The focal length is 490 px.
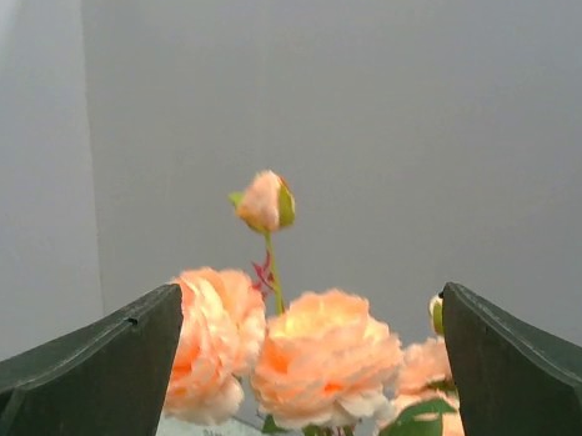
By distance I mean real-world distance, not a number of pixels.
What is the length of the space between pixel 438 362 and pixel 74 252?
82.4cm

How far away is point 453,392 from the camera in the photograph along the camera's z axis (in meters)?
0.348

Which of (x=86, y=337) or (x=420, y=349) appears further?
(x=420, y=349)

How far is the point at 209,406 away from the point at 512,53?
52.8cm

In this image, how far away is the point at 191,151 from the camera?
84.6cm

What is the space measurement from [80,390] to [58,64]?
927 mm

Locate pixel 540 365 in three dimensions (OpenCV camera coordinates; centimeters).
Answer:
(4.3, 2.6, 8.2)

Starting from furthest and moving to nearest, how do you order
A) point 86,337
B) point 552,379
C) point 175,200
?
point 175,200, point 86,337, point 552,379

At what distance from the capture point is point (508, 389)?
9.5 centimetres

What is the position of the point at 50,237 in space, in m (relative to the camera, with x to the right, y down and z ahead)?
(-0.448, 0.038, 0.934)

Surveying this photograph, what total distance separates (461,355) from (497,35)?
21.22 inches

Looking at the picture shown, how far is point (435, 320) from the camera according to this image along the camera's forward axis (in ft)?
1.188

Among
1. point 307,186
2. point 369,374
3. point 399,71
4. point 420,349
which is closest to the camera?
point 369,374

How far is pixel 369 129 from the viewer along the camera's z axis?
0.672 m

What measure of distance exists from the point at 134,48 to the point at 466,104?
1.862 ft

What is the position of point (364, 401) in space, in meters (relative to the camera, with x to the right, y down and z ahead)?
(0.034, 0.084, 0.221)

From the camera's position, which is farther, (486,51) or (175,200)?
(175,200)

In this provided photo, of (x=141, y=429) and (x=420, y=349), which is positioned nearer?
(x=141, y=429)

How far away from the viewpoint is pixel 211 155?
2.710 ft

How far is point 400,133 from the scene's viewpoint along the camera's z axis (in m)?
0.651

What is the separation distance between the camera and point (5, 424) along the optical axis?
67mm

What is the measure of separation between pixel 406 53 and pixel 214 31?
0.310 m

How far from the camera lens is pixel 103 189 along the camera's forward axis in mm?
984
